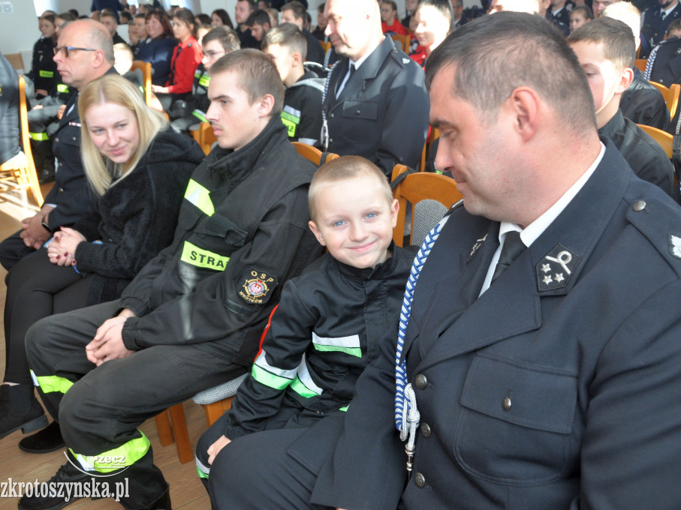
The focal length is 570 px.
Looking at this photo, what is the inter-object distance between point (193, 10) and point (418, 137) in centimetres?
967

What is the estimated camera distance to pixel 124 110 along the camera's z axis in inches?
80.1

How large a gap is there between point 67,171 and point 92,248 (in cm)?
78

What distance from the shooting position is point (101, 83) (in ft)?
6.71

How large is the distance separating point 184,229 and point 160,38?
16.8ft

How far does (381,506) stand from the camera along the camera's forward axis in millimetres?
1045

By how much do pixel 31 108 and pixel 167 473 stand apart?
176 inches

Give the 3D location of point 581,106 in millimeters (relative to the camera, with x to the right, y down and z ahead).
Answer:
(366, -227, 855)

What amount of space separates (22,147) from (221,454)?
3931mm

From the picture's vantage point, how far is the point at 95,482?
1.70m

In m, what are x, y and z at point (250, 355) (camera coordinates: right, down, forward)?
(-0.26, 0.29, 1.65)

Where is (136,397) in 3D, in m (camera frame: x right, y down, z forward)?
(-0.56, 0.39, 1.55)

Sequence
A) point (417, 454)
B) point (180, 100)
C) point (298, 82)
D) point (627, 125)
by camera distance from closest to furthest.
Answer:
point (417, 454) → point (627, 125) → point (298, 82) → point (180, 100)

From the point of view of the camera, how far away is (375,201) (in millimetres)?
1395

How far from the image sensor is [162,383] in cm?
156

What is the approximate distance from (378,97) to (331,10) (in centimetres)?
47

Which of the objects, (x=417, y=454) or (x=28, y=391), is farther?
(x=28, y=391)

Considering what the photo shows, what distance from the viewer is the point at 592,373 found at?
774mm

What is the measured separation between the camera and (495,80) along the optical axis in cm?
84

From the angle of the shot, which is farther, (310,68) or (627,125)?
(310,68)

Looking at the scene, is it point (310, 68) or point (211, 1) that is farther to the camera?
point (211, 1)

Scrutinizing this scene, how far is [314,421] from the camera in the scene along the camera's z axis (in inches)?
54.8

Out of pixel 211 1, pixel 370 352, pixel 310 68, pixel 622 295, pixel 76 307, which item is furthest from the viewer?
pixel 211 1
